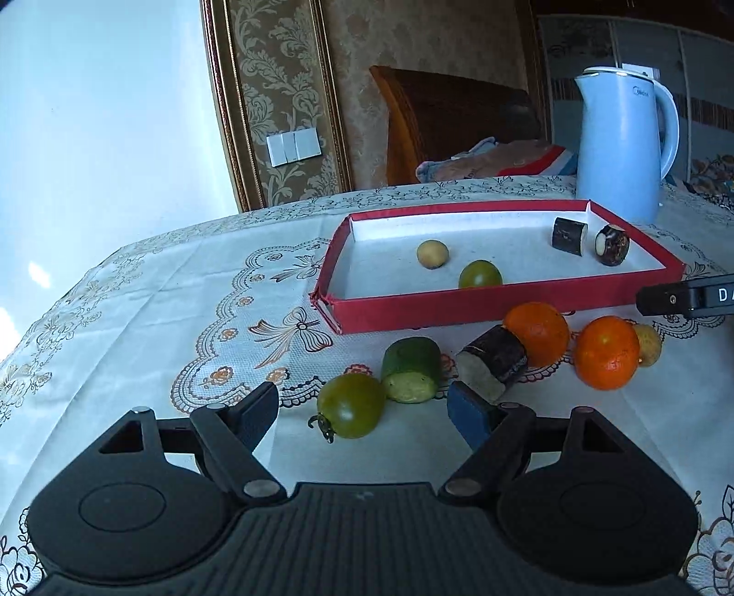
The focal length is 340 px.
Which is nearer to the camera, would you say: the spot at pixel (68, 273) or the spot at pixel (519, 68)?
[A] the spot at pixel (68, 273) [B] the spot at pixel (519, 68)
A
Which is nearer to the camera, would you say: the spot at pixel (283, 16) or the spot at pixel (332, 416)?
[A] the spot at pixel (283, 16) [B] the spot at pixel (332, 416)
B
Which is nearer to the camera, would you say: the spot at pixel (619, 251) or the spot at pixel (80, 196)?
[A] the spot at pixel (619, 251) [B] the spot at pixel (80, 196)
A
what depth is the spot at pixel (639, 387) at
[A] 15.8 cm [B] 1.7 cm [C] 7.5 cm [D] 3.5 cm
A
